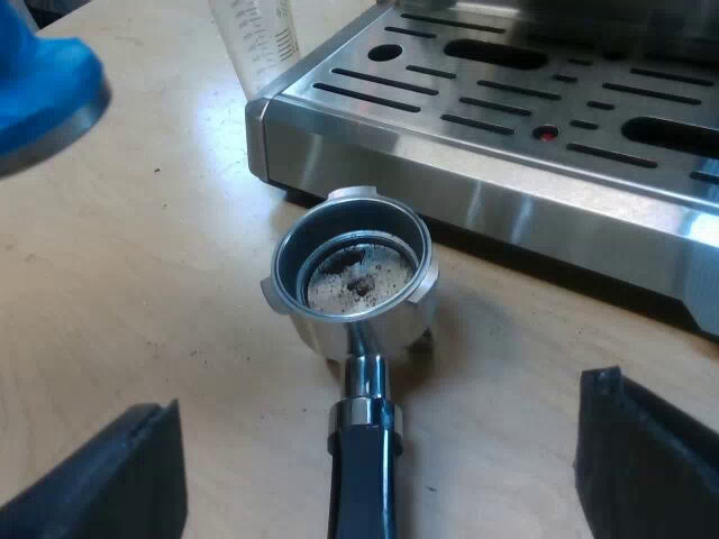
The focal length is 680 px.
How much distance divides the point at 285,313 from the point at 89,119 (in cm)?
9.6

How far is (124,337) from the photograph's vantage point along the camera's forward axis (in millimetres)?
333

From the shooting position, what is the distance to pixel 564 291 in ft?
0.993

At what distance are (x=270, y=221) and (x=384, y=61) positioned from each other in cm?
10.7

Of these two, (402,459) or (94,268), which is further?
(94,268)

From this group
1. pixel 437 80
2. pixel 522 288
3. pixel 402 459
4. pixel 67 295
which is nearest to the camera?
pixel 402 459

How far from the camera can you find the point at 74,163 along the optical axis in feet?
1.498

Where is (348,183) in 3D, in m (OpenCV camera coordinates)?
(-0.010, -0.048, 0.336)

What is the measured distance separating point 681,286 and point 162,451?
211 millimetres

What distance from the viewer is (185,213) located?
1.293 ft

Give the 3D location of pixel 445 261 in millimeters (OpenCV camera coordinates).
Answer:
(36, -10, 330)

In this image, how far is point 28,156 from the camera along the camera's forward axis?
0.165m

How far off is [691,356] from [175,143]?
0.333 metres

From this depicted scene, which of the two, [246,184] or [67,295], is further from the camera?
[246,184]

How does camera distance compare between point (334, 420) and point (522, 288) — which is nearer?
point (334, 420)

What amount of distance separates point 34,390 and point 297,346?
4.90 inches

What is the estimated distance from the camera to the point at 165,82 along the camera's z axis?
51.5 centimetres

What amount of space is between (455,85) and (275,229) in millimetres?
120

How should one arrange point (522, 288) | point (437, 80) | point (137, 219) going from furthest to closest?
1. point (137, 219)
2. point (437, 80)
3. point (522, 288)

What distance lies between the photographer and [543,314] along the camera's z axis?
29.6 cm

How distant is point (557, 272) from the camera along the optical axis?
12.27 inches

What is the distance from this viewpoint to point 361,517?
0.214 m

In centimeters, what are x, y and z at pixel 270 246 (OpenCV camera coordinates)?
(-5.2, -1.9, 36.1)
